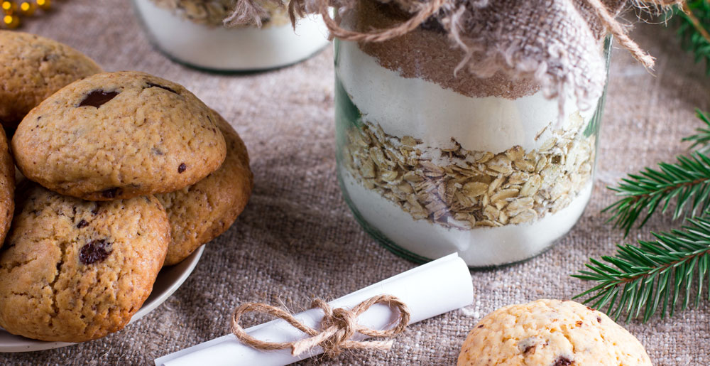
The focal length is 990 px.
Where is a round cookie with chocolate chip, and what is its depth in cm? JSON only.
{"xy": [118, 137], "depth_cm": 32.2}
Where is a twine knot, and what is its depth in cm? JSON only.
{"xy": [328, 327], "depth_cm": 33.8}
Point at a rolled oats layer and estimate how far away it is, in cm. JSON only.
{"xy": [472, 175], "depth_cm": 33.4}
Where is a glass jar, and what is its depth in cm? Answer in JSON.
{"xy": [456, 154], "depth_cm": 33.3}
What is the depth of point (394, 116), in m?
0.334
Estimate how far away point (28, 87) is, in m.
0.359
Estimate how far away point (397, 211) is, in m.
0.360
